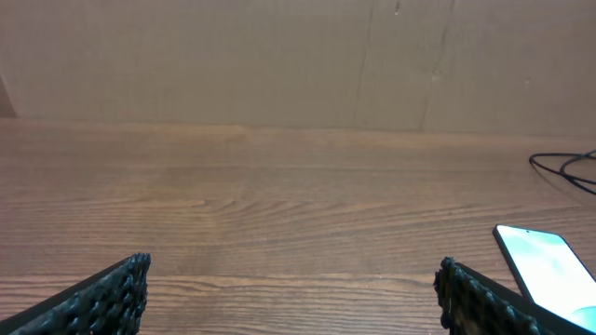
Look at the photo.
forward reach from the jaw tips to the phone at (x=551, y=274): 158 millimeters
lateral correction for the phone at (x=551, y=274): right
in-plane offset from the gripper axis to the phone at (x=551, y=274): right 260 millimeters, down 161 millimeters
